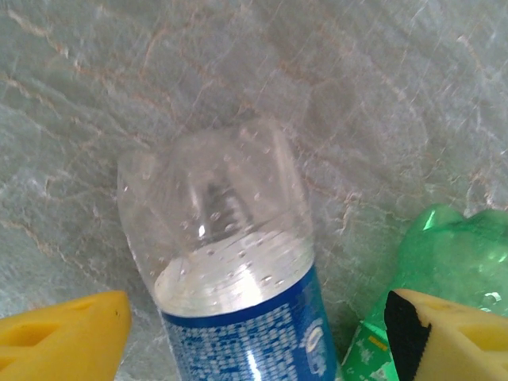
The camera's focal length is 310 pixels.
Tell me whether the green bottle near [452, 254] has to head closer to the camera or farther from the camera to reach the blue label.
Closer.
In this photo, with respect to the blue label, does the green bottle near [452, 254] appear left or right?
Right.
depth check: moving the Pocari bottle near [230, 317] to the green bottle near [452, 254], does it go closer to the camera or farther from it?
Farther.
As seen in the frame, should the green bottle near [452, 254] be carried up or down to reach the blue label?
Down.
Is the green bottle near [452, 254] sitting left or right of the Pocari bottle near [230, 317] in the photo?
Right.
